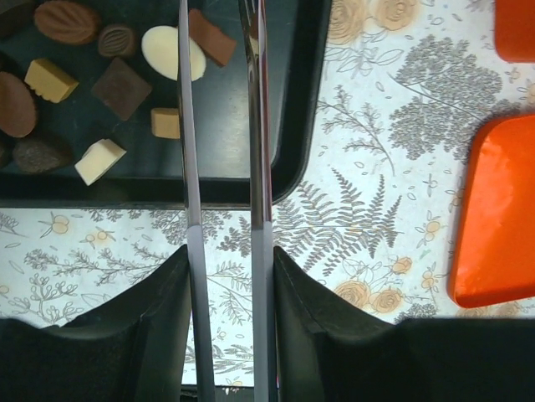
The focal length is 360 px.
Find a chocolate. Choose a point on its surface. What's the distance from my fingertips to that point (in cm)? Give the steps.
Where the fingertips would meet: pixel (232, 250), depth ≈ 14.9 cm
Chocolate: pixel (121, 90), depth ≈ 21.8 cm
Ahead = object depth - fingertip depth = 21.8 - 14.9 = 6.9 cm
Right of the fingertips ≈ -6.8 cm
Down from the fingertips ≈ -8.9 cm
Distance = √(ahead² + right² + down²) = √(6.9² + (-6.8)² + (-8.9)²) = 13.2 cm
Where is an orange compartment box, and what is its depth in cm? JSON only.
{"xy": [522, 250], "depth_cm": 34.2}
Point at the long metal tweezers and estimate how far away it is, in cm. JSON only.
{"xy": [195, 230], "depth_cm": 12.9}
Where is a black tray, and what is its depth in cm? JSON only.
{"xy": [140, 184], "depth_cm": 25.4}
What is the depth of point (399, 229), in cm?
31.3
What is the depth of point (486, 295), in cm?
35.6
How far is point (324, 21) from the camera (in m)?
0.216
